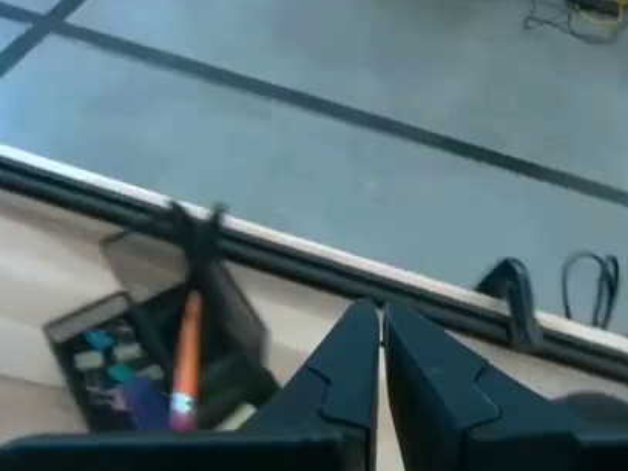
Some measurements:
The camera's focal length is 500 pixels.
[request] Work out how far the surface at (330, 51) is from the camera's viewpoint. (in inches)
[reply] about 80.2 in
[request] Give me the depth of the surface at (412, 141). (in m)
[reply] about 1.805 m
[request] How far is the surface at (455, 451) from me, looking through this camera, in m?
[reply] about 0.064 m
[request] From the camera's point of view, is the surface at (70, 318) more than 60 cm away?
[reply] no
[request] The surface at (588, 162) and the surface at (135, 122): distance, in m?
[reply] about 1.646 m
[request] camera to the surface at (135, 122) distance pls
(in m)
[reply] about 1.705 m
